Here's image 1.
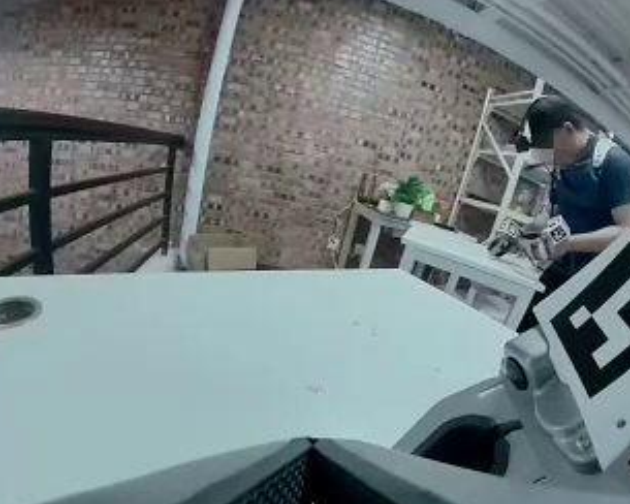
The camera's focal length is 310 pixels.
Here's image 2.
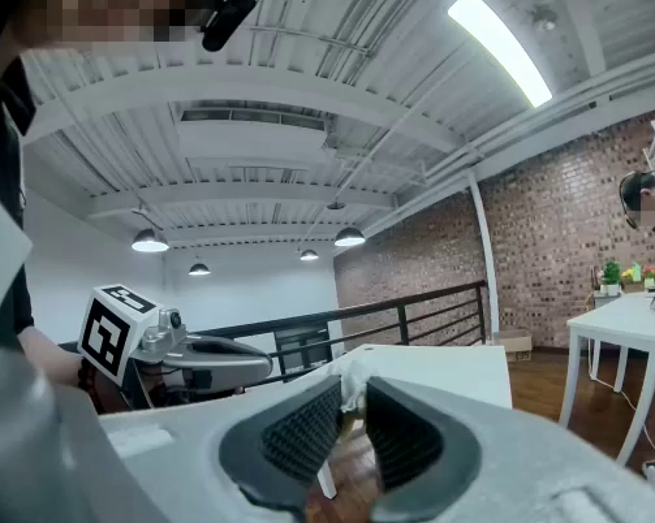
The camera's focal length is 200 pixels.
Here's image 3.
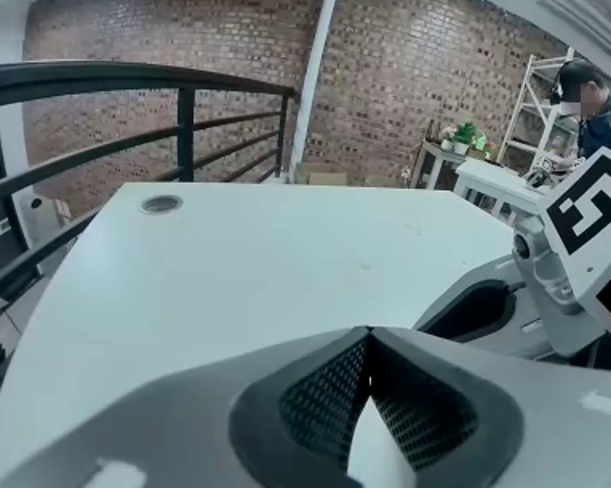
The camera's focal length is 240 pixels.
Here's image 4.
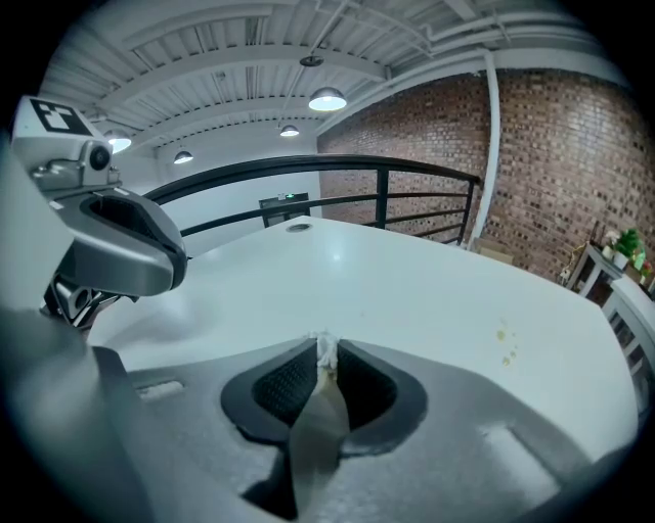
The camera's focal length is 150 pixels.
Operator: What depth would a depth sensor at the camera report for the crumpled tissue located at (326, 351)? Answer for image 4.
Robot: 0.3 feet
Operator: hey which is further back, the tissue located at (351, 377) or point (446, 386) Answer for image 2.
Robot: point (446, 386)
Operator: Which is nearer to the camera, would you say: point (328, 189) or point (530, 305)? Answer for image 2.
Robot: point (530, 305)
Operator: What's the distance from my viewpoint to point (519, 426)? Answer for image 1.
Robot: 0.4 feet
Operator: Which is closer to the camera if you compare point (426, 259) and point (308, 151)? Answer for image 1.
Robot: point (426, 259)
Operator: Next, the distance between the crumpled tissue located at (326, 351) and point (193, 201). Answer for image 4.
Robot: 19.4 feet
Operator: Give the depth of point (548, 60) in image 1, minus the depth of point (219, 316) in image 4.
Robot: 7.2 feet
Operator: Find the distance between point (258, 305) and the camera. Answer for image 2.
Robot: 18.7 feet
